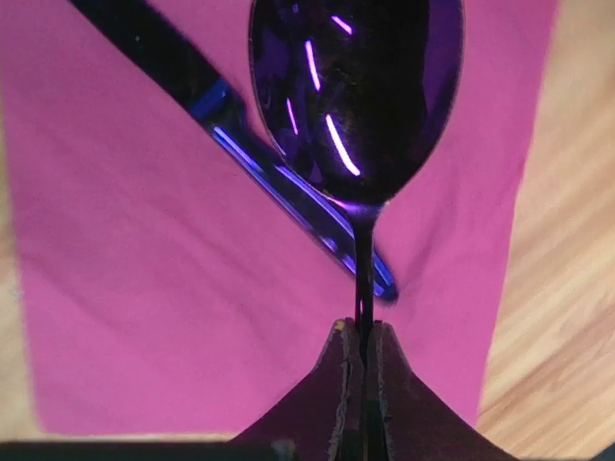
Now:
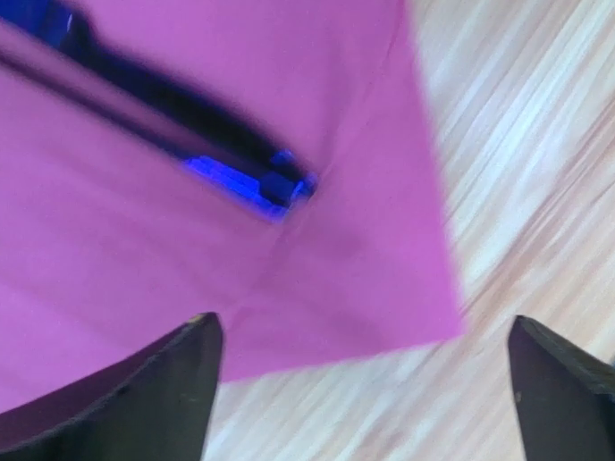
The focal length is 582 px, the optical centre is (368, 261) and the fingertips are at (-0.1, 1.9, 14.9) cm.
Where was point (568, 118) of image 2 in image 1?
[604, 290]
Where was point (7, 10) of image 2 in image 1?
[170, 78]
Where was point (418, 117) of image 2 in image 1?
[496, 263]
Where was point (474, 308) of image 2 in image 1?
[488, 412]
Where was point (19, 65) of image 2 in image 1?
[169, 125]
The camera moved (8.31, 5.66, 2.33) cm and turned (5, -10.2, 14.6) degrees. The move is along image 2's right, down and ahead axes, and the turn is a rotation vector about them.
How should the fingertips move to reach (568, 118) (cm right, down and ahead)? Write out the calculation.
Same point in image 1: (604, 290)
Lens distortion: small
Corrected for the turn = (604, 290) rotated by (-5, 10.2, -14.6) degrees = (742, 265)
Shift in x = 742 - 568 = 174 px
Pixels from centre = 742 - 368 = 374 px
Depth = (focal length · move right - pixels from centre · move ahead) / shift = (582 · 8.31 - 374 · 2.33) / 174 = (4836.42 - 871.42) / 174 = 3965 / 174 = 22.8 cm
Right of the camera = (x - centre x) · depth / focal length = (568 - 368) · 22.8 / 582 = 7.8 cm
Down from the camera = (y - centre y) · depth / focal length = (118 - 261) · 22.8 / 582 = -5.6 cm
From the fingertips = (right, down, depth) - fingertips = (7.8, -5.6, 22.8) - (-0.1, 1.9, 14.9) = (7.9, -7.5, 7.9) cm
Would closing now pinch that exact spot? no
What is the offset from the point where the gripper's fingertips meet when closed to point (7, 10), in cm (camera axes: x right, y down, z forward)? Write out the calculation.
Same point in image 1: (170, 78)
Lens distortion: small
Corrected for the turn = (170, 78) rotated by (-5, 10.2, -14.6) degrees = (251, 178)
Shift in x = 251 - 7 = 244 px
Pixels from centre = 251 - 368 = -117 px
Depth = (focal length · move right - pixels from centre · move ahead) / shift = (582 · 8.31 - (-117) · 2.33) / 244 = (4836.42 - (-272.61)) / 244 = 5109.03 / 244 = 20.9 cm
Right of the camera ≈ -13.1 cm
Down from the camera ≈ -9.1 cm
From the fingertips = (right, down, depth) - fingertips = (-13.1, -9.1, 20.9) - (-0.1, 1.9, 14.9) = (-13.0, -11.0, 6.0) cm
Would closing now pinch that exact spot? no
